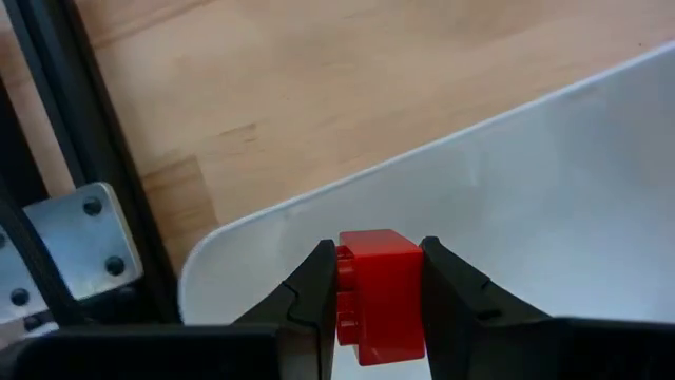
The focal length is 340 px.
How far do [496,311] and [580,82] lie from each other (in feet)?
0.499

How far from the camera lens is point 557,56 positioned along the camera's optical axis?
6.37 inches

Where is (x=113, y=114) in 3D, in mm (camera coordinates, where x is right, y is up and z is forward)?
(-121, 42, 181)

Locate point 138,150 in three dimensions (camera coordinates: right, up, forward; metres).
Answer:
(-0.110, 0.023, 0.185)

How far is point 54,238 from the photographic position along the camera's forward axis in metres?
0.161

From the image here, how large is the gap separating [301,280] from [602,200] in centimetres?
16.4

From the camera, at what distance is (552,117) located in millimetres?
163

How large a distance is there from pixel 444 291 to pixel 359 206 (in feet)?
0.338

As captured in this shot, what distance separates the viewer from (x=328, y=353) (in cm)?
7.9

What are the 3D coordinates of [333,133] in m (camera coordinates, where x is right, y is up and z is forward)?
(-0.003, 0.031, 0.175)

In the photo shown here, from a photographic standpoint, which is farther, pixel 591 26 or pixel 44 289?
pixel 591 26

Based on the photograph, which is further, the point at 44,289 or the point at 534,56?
the point at 534,56

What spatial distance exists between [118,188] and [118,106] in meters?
0.047

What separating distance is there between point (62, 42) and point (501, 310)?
0.213 meters

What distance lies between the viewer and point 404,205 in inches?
6.78

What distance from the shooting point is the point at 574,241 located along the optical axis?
0.168 metres

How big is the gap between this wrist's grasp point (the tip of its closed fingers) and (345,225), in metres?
0.066

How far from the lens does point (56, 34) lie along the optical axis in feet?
0.525

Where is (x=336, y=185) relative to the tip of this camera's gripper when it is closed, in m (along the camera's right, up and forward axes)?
(-0.012, 0.023, 0.066)

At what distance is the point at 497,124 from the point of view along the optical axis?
6.50 inches

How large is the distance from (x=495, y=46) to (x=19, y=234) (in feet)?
0.712

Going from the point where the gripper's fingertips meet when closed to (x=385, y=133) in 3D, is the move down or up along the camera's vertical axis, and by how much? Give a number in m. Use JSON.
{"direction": "up", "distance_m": 0.049}

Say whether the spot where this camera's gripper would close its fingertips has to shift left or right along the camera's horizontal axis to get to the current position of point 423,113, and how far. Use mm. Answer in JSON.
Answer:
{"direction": "right", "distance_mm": 31}

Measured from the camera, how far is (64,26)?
0.547 ft

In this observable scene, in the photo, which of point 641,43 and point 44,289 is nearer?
point 44,289
